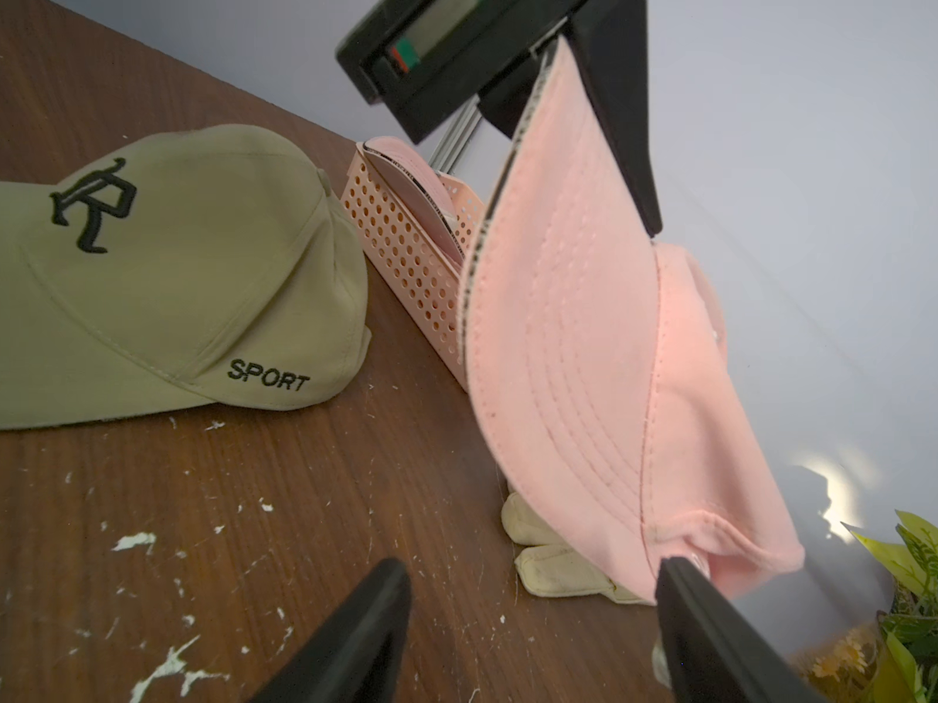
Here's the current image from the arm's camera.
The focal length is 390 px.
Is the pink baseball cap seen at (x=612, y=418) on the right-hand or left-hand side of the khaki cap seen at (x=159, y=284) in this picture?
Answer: right
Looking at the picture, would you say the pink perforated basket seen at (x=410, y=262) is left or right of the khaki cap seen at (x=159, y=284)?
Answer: right
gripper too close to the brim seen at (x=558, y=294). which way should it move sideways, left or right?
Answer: left
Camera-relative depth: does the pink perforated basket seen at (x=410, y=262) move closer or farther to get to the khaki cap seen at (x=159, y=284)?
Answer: closer
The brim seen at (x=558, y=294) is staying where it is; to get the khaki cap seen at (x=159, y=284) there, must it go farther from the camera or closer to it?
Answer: closer
